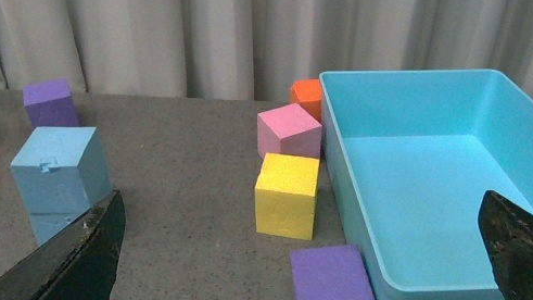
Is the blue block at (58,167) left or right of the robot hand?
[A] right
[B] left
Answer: [B] left
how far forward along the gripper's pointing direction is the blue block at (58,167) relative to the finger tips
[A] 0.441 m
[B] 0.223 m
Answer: [B] 0.223 m
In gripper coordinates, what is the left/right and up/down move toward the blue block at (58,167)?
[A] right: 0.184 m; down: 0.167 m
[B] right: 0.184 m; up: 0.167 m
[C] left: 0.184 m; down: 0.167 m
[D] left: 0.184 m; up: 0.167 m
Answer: [C] left: 0.184 m; down: 0.167 m
